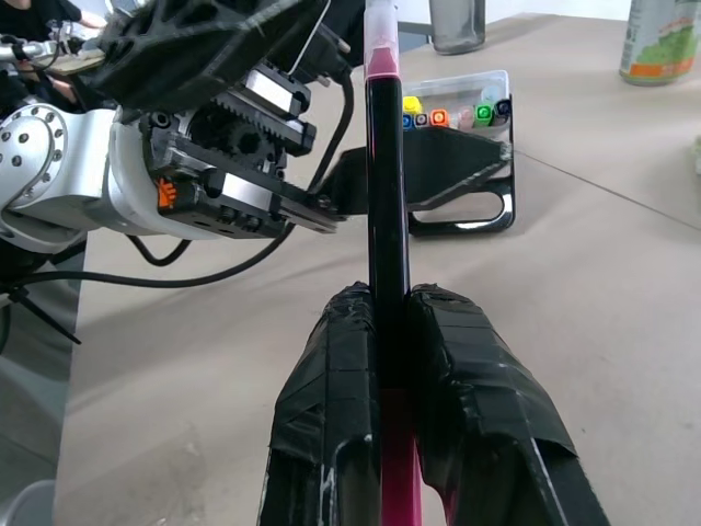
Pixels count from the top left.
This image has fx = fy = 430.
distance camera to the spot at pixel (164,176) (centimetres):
13.8
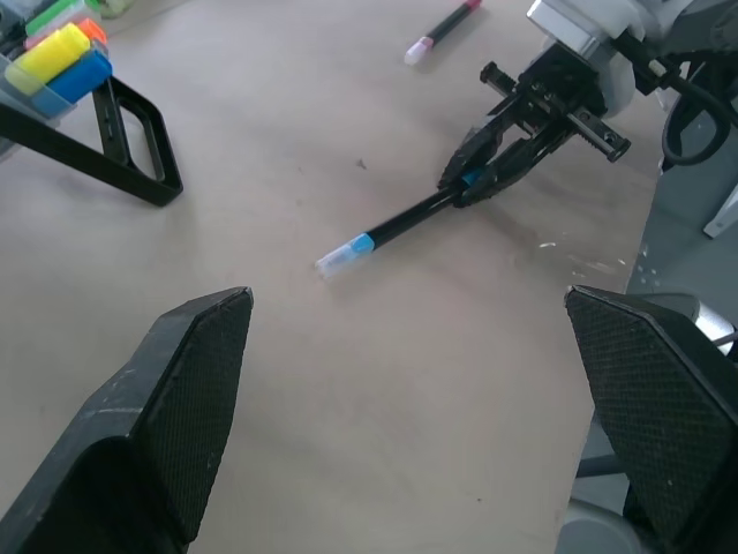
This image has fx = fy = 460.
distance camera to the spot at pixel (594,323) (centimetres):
9.1
